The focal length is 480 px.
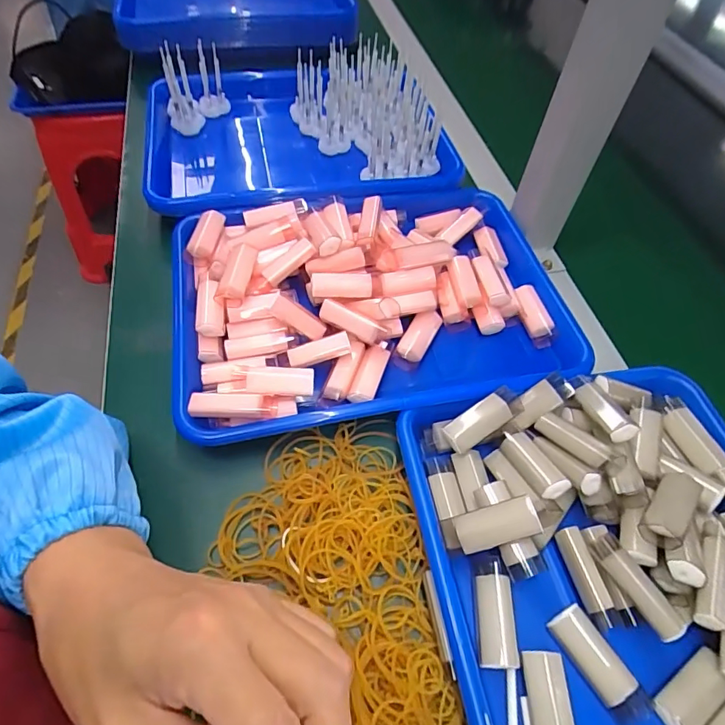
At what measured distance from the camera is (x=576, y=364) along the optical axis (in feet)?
1.241

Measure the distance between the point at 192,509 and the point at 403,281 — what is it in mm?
257

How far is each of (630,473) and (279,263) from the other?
1.019ft

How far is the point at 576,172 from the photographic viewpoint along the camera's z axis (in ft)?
1.403

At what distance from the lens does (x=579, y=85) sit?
1.229 feet

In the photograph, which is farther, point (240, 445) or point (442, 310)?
point (442, 310)

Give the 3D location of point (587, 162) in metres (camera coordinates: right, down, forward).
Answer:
(0.197, -0.175, 0.420)

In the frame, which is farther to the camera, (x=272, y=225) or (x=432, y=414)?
(x=272, y=225)

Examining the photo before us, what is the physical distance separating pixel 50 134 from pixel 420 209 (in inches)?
39.16

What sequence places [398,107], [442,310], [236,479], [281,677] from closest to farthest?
[281,677]
[236,479]
[442,310]
[398,107]

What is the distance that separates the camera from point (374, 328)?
14.96 inches

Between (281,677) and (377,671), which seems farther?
(377,671)

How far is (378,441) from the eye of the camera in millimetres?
369

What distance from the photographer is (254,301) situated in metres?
0.398

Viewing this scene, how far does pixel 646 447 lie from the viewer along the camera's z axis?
344mm

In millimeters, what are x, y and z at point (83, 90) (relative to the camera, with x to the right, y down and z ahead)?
(-568, -554, 977)

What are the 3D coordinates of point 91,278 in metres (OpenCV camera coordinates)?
(-0.767, -0.237, 1.355)

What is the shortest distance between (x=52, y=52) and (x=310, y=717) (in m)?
1.294

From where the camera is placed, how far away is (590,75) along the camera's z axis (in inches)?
14.43

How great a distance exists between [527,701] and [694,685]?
0.097 metres

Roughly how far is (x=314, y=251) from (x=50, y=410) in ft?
0.765

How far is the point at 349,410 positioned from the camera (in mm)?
352

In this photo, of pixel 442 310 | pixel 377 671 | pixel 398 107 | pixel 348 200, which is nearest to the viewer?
pixel 377 671
